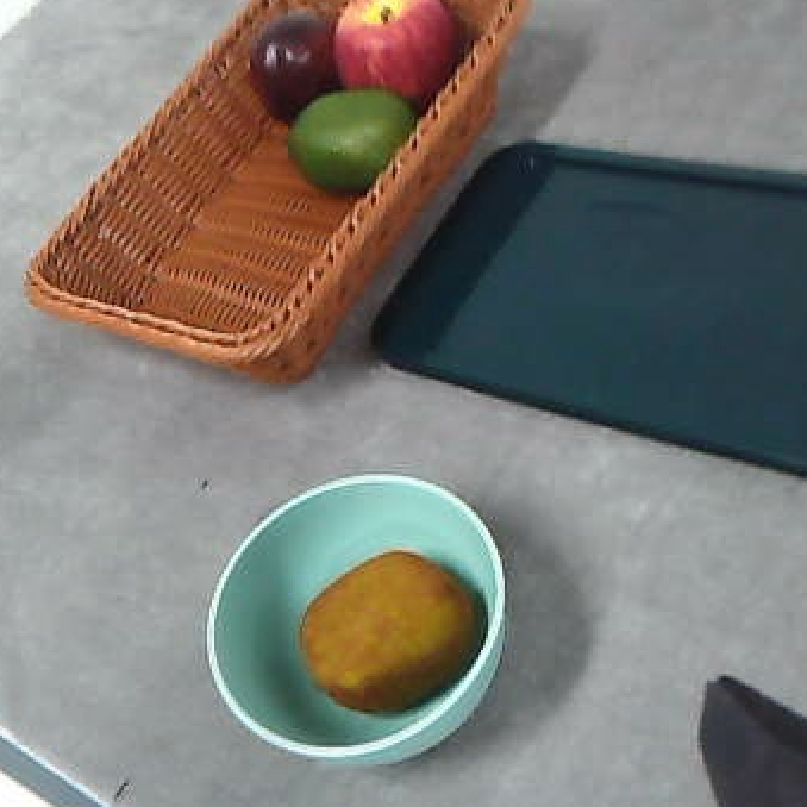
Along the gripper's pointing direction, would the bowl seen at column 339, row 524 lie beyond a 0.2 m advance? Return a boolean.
True

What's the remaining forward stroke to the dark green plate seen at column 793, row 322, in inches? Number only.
14.1

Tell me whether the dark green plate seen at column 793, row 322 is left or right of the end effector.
right

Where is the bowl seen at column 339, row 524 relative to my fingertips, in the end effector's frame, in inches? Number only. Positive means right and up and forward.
+0.5, -4.7, +12.2

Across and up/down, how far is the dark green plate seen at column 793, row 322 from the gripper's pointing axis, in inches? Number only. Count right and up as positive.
+8.4, -1.8

